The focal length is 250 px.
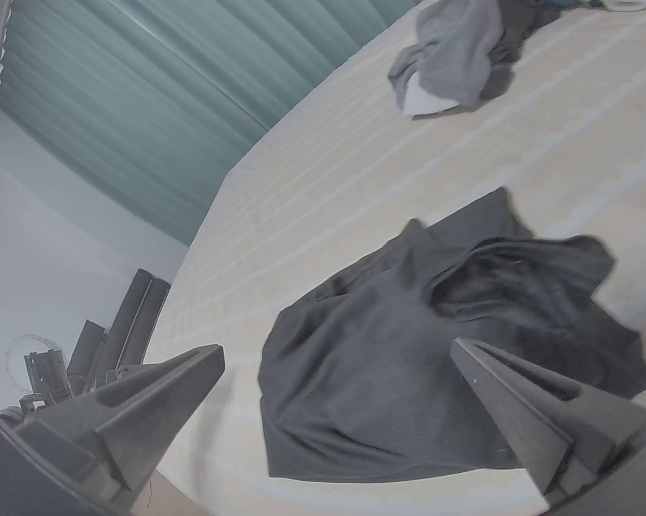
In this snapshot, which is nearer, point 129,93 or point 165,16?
point 165,16

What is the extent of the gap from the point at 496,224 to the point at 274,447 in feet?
0.951

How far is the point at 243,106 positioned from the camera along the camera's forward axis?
1.380 metres

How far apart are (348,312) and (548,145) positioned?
24.3 cm

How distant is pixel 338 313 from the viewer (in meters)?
0.221

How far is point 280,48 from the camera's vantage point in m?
1.105

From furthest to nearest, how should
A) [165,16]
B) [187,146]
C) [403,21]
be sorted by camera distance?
[187,146] → [165,16] → [403,21]

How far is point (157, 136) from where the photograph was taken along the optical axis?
1502 mm

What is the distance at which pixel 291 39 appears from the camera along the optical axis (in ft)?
3.494

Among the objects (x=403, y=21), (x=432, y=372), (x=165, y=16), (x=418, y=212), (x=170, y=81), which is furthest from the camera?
(x=170, y=81)

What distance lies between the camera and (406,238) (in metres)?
0.234

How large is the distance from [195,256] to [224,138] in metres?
1.057

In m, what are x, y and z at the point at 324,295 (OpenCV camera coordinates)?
(0.001, 0.040, 0.266)

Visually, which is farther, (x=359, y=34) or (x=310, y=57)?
(x=310, y=57)

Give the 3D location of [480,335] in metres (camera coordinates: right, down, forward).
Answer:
(0.101, 0.053, 0.144)

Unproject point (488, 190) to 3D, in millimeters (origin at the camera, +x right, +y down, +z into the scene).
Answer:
(156, -60, 201)

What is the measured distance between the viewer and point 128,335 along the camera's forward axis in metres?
1.795

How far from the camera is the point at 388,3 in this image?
2.911ft

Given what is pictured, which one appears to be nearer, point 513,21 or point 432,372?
point 432,372

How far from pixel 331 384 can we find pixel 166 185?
2.243m

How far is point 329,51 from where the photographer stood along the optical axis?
112.0 centimetres

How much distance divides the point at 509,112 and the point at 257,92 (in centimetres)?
152.3

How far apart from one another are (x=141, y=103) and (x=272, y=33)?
3.377 feet
